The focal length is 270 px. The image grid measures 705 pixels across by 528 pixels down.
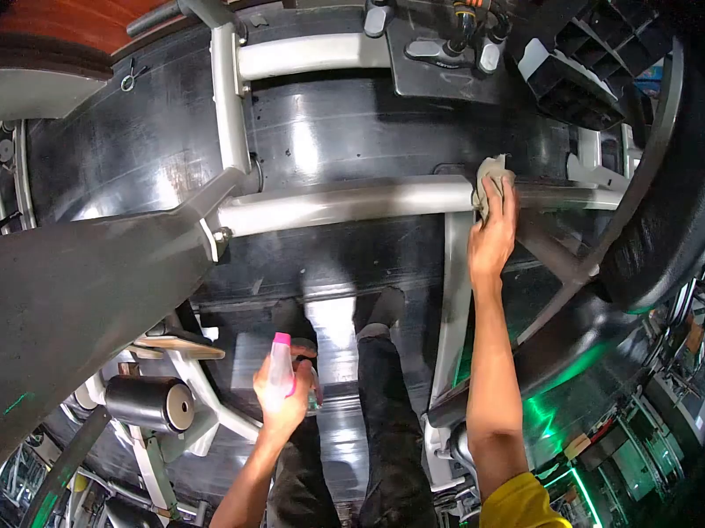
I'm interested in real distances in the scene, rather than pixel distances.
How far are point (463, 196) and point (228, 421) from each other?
120.0 centimetres

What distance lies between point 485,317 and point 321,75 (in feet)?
2.270

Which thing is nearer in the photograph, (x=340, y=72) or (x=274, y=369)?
(x=274, y=369)

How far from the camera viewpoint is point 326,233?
77.6 cm

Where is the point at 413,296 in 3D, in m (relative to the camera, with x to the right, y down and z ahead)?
(0.199, 0.105, 0.861)

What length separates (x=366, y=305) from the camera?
2.854 feet

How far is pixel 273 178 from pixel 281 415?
621mm

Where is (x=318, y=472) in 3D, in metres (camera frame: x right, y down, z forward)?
(-0.068, 0.479, 0.482)

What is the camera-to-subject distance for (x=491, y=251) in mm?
356

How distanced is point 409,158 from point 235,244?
1.851ft

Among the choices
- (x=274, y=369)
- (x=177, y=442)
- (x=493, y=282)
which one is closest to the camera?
(x=274, y=369)

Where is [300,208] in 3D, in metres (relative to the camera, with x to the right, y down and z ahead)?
(-0.073, -0.080, 0.378)

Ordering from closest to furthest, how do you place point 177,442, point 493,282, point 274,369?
point 274,369, point 493,282, point 177,442

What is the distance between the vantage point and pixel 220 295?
80.4 cm

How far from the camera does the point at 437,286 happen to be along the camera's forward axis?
0.843 m

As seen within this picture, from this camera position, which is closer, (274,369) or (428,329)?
(274,369)

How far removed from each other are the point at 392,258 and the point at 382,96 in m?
0.481

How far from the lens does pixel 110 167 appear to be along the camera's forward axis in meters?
0.592

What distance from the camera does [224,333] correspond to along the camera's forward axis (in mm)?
854

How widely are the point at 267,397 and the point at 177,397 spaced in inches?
11.67

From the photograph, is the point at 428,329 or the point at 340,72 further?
the point at 428,329

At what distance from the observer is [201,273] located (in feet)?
1.089

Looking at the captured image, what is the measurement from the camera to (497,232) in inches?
13.72
